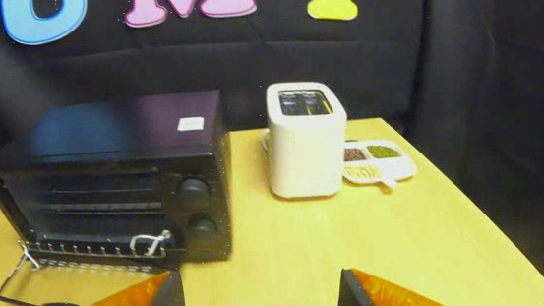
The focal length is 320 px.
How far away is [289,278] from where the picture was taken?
0.378 meters

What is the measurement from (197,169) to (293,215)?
21.8 centimetres

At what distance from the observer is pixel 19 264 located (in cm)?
35.7

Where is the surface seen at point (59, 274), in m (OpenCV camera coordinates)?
(-0.307, 0.206, 0.363)

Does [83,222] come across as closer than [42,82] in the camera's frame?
Yes

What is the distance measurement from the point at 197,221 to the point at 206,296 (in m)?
0.111

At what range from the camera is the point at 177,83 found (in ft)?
2.731

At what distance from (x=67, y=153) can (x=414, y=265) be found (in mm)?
468

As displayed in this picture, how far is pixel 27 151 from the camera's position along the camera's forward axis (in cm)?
33.8

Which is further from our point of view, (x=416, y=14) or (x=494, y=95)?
(x=416, y=14)

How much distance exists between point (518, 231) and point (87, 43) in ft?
4.658

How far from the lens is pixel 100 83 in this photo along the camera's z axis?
2.555 ft

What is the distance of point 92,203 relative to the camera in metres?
0.450

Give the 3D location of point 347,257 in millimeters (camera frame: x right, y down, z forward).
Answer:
(102, 160, 404)

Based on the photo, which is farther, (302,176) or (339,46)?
(339,46)

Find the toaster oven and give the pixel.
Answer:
(120, 182)

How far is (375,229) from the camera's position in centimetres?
44.9

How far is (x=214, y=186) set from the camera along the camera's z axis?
0.346 m
